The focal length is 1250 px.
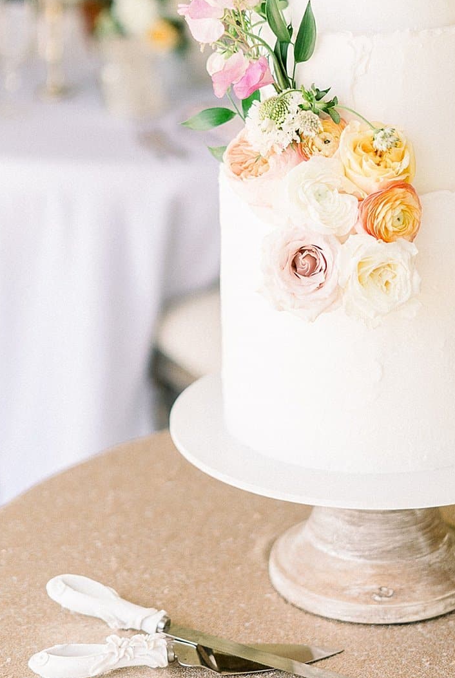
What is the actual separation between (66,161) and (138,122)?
0.33 meters

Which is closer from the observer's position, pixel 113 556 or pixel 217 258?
pixel 113 556

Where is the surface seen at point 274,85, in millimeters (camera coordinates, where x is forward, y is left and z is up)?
(1062, -40, 218)

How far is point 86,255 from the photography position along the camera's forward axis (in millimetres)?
2354

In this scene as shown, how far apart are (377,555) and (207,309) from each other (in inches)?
49.6

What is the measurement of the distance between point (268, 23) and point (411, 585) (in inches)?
21.6

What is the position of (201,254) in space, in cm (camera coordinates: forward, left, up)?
(243, 5, 17)

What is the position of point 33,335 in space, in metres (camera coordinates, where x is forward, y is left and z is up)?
(2.48, 0.38, 0.01)

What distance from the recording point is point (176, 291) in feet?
8.13

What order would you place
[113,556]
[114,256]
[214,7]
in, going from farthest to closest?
[114,256]
[113,556]
[214,7]

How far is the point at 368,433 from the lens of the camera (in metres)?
1.10

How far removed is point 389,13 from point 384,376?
0.31m

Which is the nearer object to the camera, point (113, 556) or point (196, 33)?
point (196, 33)

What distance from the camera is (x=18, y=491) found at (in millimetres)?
2647

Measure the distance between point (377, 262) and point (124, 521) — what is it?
0.54 meters

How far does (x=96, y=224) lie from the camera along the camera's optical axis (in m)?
2.33

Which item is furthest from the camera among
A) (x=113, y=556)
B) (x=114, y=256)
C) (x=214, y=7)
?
(x=114, y=256)

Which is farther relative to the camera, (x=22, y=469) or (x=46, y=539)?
(x=22, y=469)

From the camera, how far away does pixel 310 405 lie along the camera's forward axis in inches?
43.5

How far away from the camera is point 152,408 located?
99.8 inches

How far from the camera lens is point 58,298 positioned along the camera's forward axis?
241 cm

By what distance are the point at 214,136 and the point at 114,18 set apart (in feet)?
1.34

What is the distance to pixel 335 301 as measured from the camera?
997 millimetres
